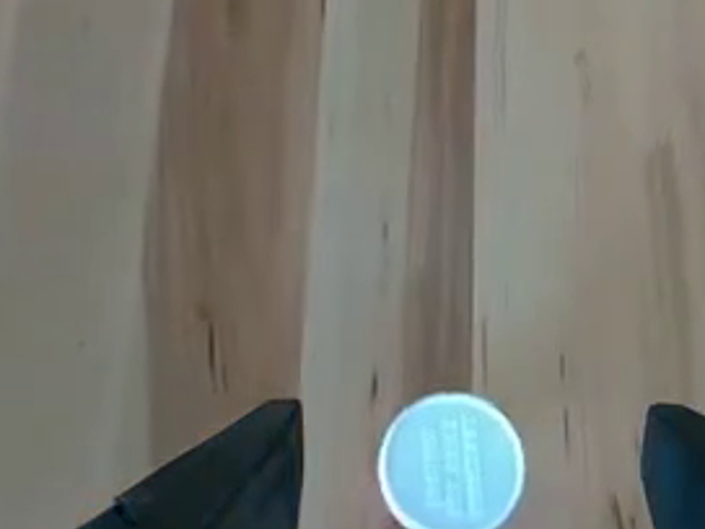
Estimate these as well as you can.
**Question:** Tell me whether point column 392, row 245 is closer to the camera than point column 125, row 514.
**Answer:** No.

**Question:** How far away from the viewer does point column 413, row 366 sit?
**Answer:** The depth of point column 413, row 366 is 0.211 m.

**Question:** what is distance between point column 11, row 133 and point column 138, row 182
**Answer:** A straight line from point column 11, row 133 to point column 138, row 182 would be 0.038 m long.

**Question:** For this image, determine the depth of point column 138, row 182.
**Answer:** From the viewpoint of this photo, point column 138, row 182 is 0.228 m away.

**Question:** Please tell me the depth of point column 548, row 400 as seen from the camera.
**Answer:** Judging by eye, point column 548, row 400 is 0.207 m from the camera.

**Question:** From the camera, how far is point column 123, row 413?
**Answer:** The camera depth at point column 123, row 413 is 0.209 m.

